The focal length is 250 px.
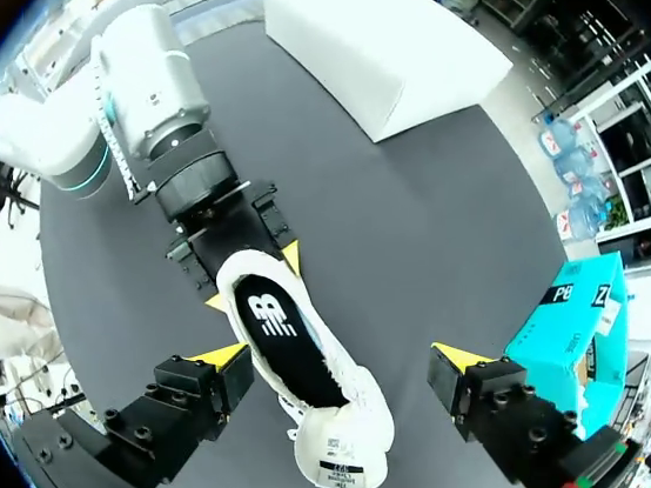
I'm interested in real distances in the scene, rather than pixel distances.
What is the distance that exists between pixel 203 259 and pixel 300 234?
0.422 feet

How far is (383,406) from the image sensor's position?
24.0cm

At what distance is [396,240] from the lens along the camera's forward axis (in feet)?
1.043

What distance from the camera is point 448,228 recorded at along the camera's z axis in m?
0.330

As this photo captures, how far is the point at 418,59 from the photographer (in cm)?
18.0

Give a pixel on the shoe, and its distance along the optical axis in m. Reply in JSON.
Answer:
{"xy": [324, 403], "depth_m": 0.224}

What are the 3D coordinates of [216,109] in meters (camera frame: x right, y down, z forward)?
(-0.180, -0.220, 0.333)

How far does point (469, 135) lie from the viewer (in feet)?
1.226

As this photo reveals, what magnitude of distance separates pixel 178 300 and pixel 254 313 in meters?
0.120

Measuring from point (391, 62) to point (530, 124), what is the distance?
2.416 meters

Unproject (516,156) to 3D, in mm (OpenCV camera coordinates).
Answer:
(400, -194, 386)

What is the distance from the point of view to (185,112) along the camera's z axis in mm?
173

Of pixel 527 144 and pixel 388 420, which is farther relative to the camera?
pixel 527 144

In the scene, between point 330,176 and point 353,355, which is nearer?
point 353,355

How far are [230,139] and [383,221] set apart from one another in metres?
0.252

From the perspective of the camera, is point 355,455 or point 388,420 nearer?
point 355,455

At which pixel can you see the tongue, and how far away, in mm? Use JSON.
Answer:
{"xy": [343, 468], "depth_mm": 133}

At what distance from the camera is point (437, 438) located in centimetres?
26.7

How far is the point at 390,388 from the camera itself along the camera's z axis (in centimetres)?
27.9

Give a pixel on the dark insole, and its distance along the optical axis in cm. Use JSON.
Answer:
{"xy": [282, 334], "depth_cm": 24.8}
